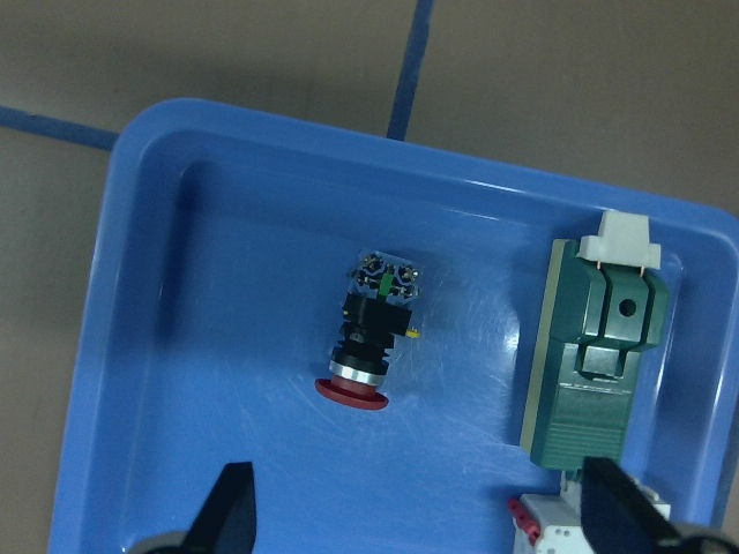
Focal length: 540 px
### Quick one: depth of pixel (519, 514)?
29 cm

### At what distance from the camera does pixel (300, 495) appear?
29 cm

### What's the range from the camera to pixel (471, 129)?
29 cm

### Roughly how far is pixel (300, 495) from pixel (471, 129) in the actual scene?
22 cm

